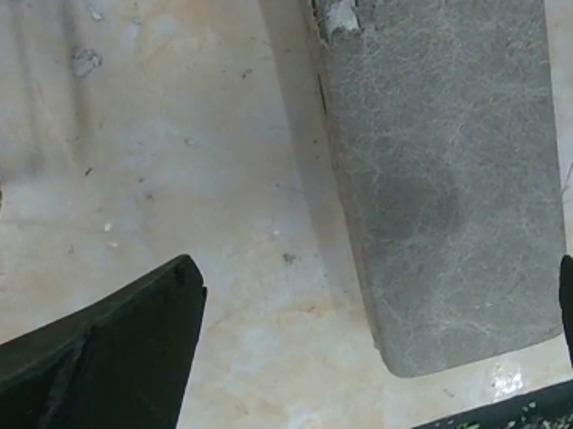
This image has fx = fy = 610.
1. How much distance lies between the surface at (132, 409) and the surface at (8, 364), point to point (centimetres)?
3 cm.
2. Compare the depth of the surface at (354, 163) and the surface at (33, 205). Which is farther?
The surface at (33, 205).
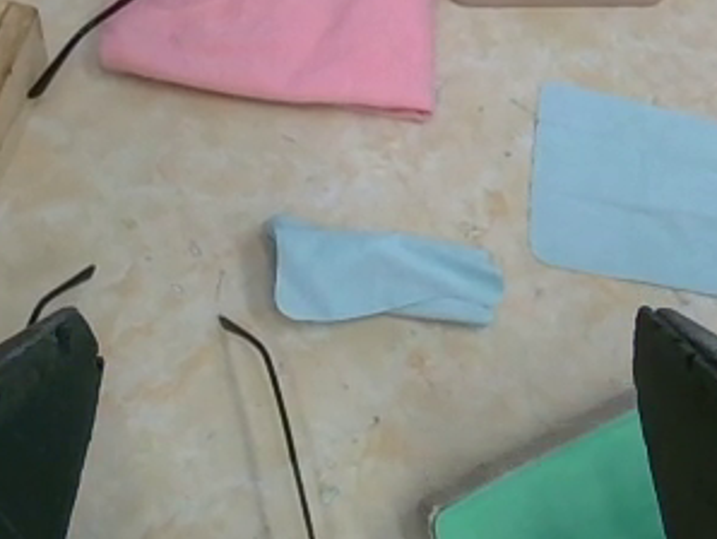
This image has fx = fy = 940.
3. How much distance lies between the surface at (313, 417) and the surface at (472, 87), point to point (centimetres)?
24 cm.
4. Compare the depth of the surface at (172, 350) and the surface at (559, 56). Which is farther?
The surface at (559, 56).
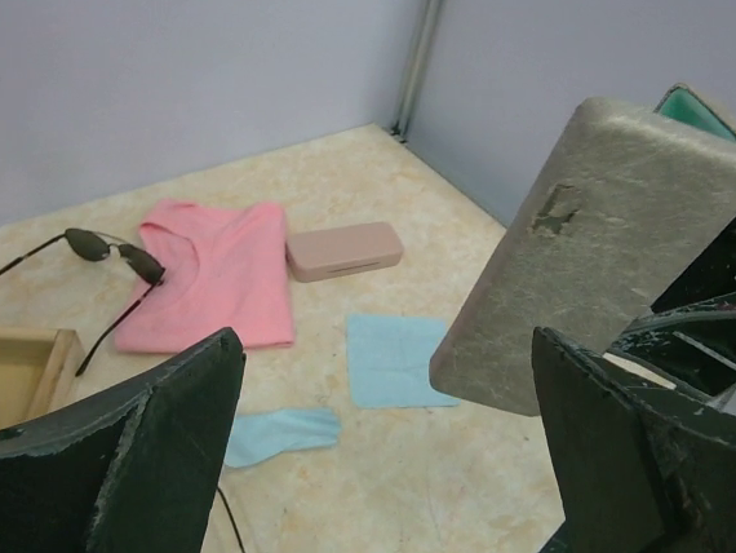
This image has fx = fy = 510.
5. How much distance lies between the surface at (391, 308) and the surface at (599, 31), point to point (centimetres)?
48 cm.
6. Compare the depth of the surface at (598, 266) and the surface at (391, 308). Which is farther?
The surface at (391, 308).
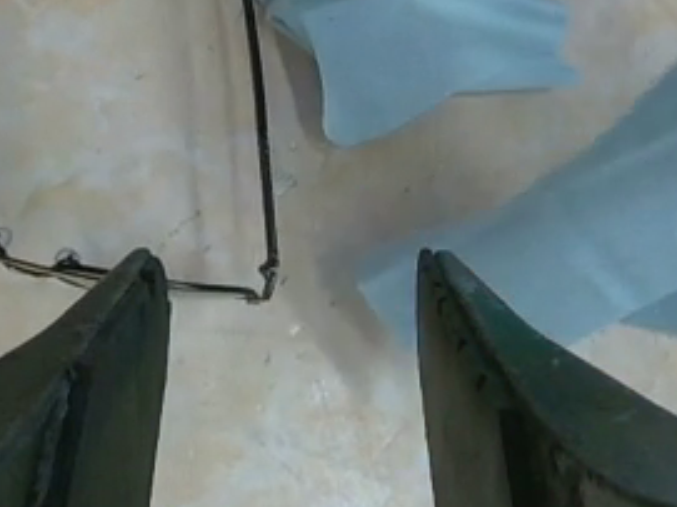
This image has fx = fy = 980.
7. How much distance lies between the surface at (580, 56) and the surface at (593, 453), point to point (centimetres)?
35 cm.
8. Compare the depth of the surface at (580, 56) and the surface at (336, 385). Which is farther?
The surface at (580, 56).
